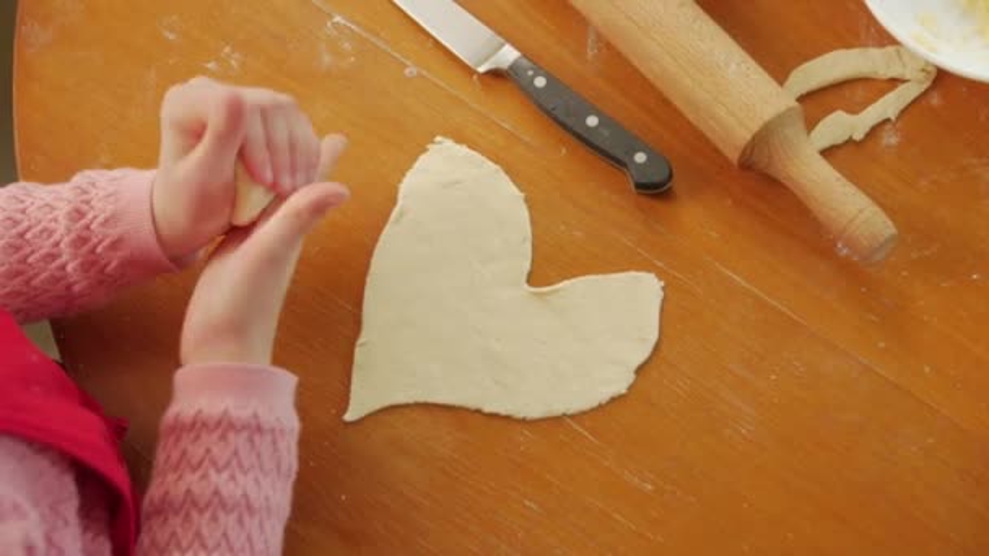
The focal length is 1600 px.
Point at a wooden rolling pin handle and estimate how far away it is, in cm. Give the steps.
Pixel: (822, 189)
Endpoints: (760, 130), (887, 254)
Apparent size = sqrt((887 - 760)^2 + (254 - 130)^2) = 177 px
True size ≈ 9.6 cm
Depth = focal length * true size / apparent size = 1600 * 9.6 / 177 = 86.8 cm
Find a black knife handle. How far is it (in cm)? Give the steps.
Pixel: (594, 127)
Endpoints: (511, 64), (669, 187)
Apparent size = sqrt((669 - 511)^2 + (187 - 64)^2) = 200 px
True size ≈ 11.4 cm
Depth = focal length * true size / apparent size = 1600 * 11.4 / 200 = 91.2 cm
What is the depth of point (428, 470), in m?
0.851
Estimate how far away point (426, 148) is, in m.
0.917
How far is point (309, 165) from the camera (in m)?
0.862
